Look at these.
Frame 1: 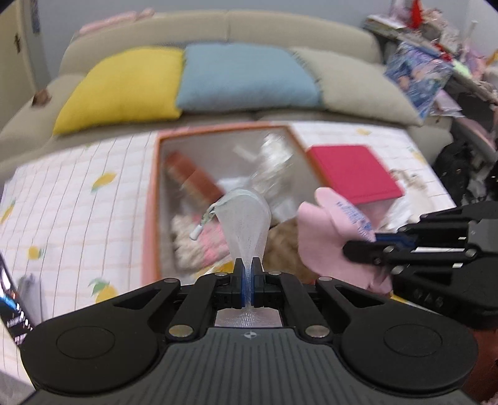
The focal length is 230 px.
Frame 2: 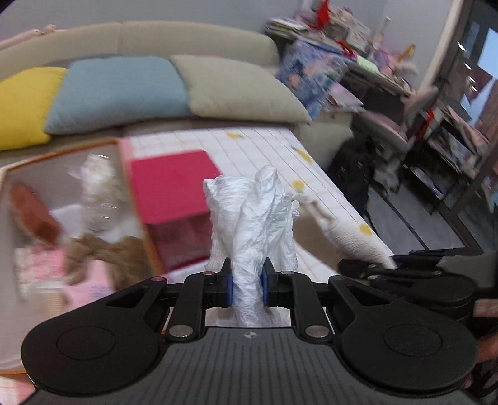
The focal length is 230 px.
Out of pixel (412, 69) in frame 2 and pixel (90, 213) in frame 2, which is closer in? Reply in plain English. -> Between pixel (90, 213) in frame 2 and pixel (412, 69) in frame 2, the nearer to the camera turns out to be pixel (90, 213) in frame 2.
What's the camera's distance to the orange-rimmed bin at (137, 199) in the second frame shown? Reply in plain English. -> The camera's distance to the orange-rimmed bin at (137, 199) in the second frame shown comes out to 241 mm.
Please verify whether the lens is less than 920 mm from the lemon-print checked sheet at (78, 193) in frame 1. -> Yes
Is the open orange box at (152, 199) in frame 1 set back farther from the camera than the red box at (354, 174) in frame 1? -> No
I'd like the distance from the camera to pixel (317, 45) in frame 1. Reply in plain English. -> In camera coordinates, pixel (317, 45) in frame 1 has a depth of 1056 mm.
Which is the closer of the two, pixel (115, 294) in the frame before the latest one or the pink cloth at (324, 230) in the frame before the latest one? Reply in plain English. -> Between pixel (115, 294) in the frame before the latest one and the pink cloth at (324, 230) in the frame before the latest one, the one that comes first in depth is the pink cloth at (324, 230) in the frame before the latest one.
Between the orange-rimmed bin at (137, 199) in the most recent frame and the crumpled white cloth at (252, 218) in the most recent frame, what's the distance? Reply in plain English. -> Measured in 3D, the distance from the orange-rimmed bin at (137, 199) in the most recent frame to the crumpled white cloth at (252, 218) in the most recent frame is 168 mm.
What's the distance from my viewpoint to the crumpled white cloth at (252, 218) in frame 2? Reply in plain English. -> The camera is separated from the crumpled white cloth at (252, 218) in frame 2 by 135 mm.
